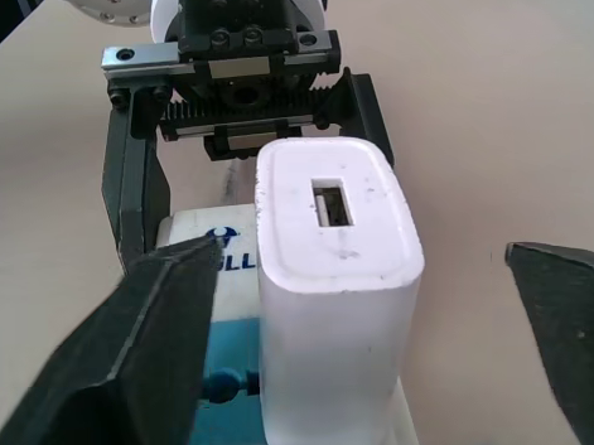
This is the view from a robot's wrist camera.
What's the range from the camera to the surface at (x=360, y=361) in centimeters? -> about 8.9 cm
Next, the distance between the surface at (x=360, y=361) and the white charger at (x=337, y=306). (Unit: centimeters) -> about 1.5 cm
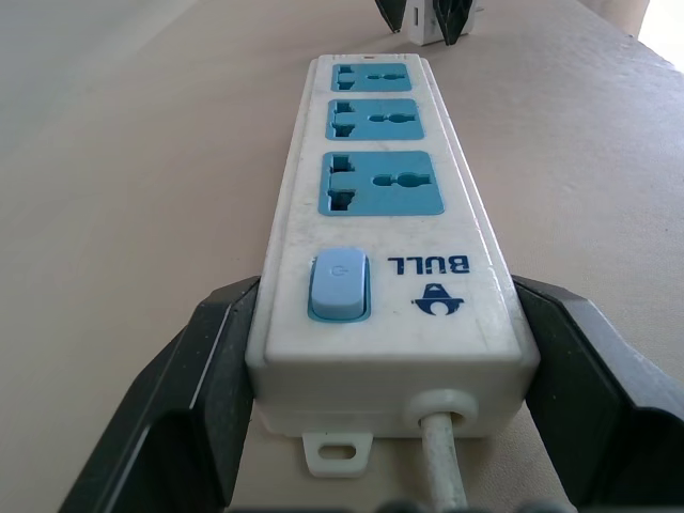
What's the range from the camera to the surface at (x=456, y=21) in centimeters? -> about 28.0 cm
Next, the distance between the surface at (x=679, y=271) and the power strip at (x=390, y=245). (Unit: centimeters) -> about 9.7 cm
